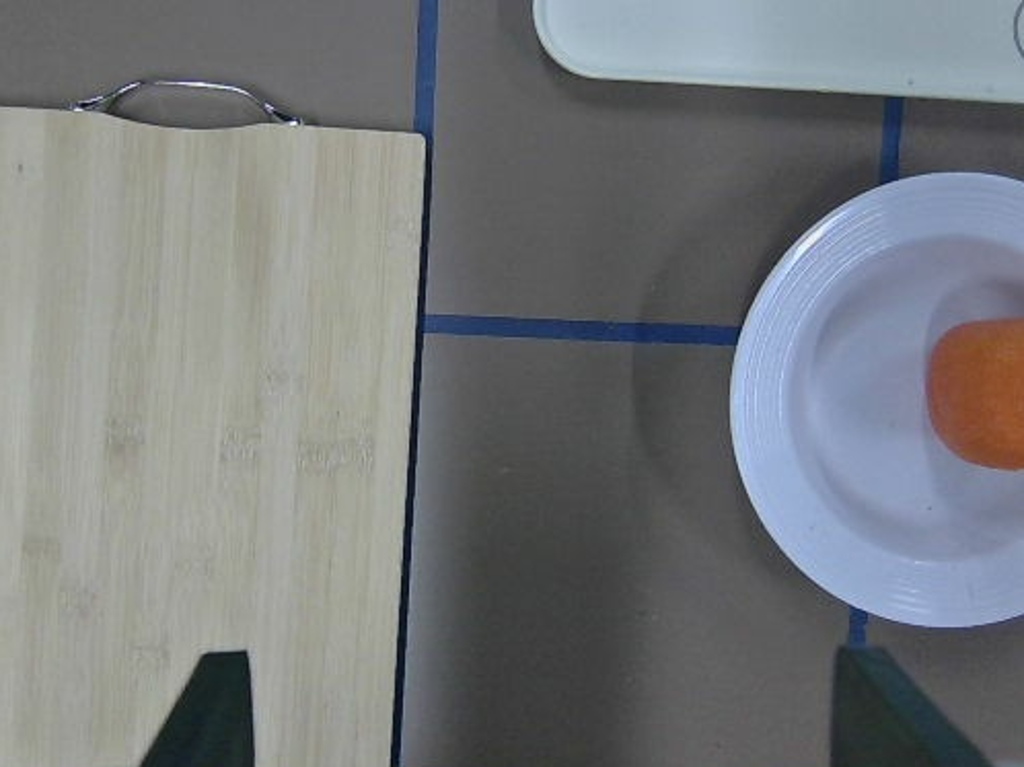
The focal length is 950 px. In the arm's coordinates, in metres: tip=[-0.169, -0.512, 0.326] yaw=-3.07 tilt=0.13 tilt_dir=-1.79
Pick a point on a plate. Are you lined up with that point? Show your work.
Plate: pixel (932, 539)
Going straight down, the gripper lands at: (467, 449)
Offset right in the picture ≈ 0.233 m
Offset up in the picture ≈ -0.048 m
Picture right, in the arm's axes = (cos(yaw), sin(yaw)) = (cos(-3.07), sin(-3.07)) = (-0.997, -0.072)
Picture up, in the arm's axes = (-sin(yaw), cos(yaw)) = (0.072, -0.997)
Move = offset right · picture right + offset up · picture up = 0.233 · (-0.997, -0.072) + (-0.048) · (0.072, -0.997) = (-0.236, 0.031) m
New position = tip + move = (-0.169, -0.512) + (-0.236, 0.031) = (-0.405, -0.481) m
Distance to move = √((-0.236)² + 0.031²) = 0.238 m
Lined up (within 0.02 m)? 0.238 ≥ 0.02, so no
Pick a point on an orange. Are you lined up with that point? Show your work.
Orange: pixel (1014, 381)
Going straight down, the gripper lands at: (467, 449)
Offset right in the picture ≈ 0.245 m
Offset up in the picture ≈ 0.034 m
Picture right, in the arm's axes = (cos(yaw), sin(yaw)) = (cos(-3.07), sin(-3.07)) = (-0.997, -0.072)
Picture up, in the arm's axes = (-sin(yaw), cos(yaw)) = (0.072, -0.997)
Move = offset right · picture right + offset up · picture up = 0.245 · (-0.997, -0.072) + 0.034 · (0.072, -0.997) = (-0.242, -0.052) m
New position = tip + move = (-0.169, -0.512) + (-0.242, -0.052) = (-0.411, -0.564) m
Distance to move = √((-0.242)² + (-0.052)²) = 0.248 m
Lined up (within 0.02 m)? 0.248 ≥ 0.02, so no
